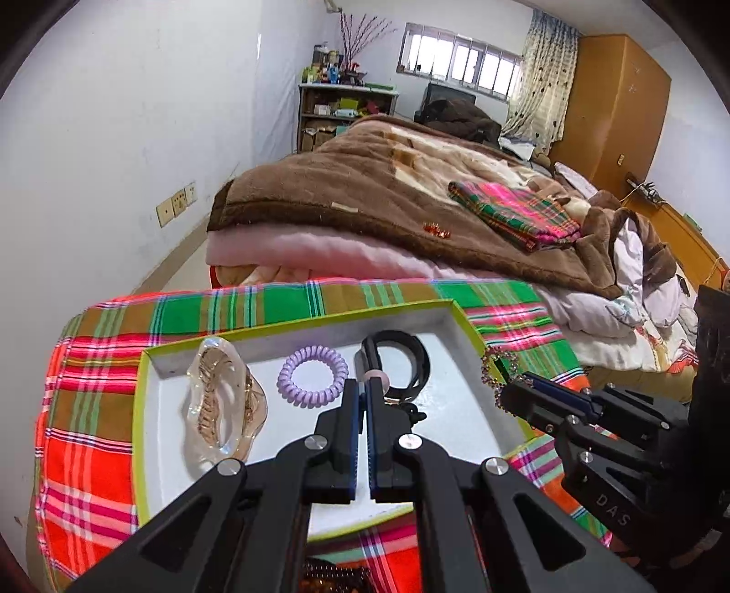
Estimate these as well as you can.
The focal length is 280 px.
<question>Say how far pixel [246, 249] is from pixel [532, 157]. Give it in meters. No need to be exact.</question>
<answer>2.43 meters</answer>
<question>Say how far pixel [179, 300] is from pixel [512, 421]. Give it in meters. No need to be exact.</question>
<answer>0.33 meters</answer>
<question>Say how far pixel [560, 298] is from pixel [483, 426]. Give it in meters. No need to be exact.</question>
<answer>0.39 meters</answer>
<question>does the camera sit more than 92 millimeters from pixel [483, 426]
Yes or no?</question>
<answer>yes</answer>
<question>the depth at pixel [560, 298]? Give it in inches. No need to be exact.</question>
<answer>18 inches</answer>
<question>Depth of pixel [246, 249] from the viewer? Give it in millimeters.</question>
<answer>389 millimeters</answer>
